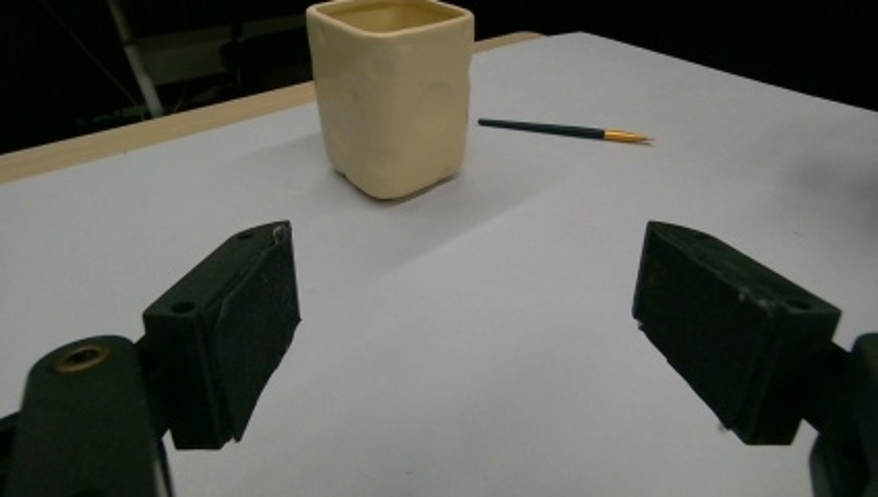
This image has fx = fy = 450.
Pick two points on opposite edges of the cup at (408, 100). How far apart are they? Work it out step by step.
Actual size ≈ 9.9 cm
Edges: (317, 100), (469, 100)
Size in pixels = 469 - 317 = 152 px
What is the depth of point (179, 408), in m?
0.073
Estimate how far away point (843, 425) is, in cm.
6.3
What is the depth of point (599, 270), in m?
0.266
